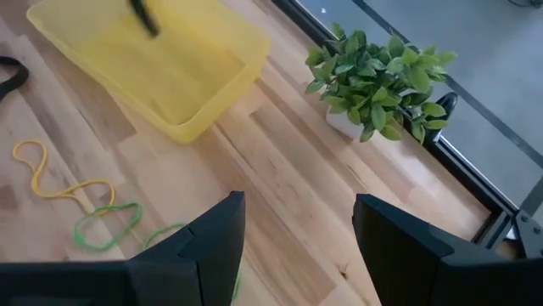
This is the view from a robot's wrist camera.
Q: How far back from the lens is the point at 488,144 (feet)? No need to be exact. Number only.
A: 5
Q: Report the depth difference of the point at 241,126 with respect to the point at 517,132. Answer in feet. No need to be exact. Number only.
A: -4
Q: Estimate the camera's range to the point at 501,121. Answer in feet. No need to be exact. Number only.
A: 6
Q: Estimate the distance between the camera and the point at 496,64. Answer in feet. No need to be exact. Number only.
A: 6
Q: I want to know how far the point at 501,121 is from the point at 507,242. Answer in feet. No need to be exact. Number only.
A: 6
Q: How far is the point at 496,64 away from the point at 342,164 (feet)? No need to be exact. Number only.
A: 7
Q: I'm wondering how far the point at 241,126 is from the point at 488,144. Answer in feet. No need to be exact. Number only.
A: 6
